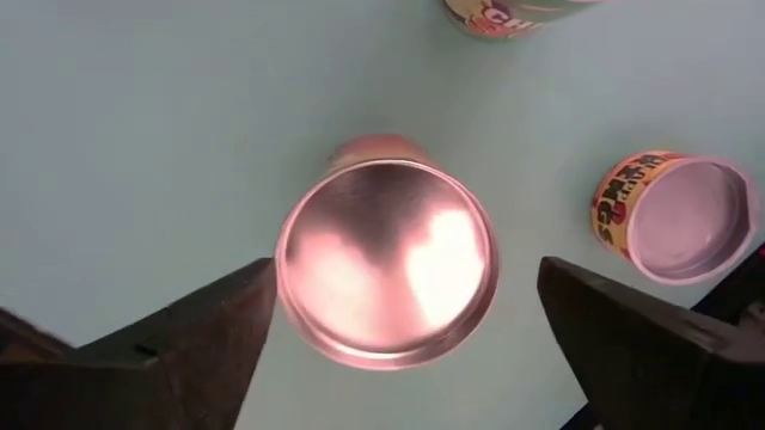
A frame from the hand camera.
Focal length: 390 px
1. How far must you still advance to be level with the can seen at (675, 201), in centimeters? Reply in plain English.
The gripper's remaining advance to be level with the can seen at (675, 201) is 8.8cm.
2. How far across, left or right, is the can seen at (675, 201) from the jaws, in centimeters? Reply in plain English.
The left/right displacement of the can seen at (675, 201) relative to the tool tip is 13.7cm to the right.
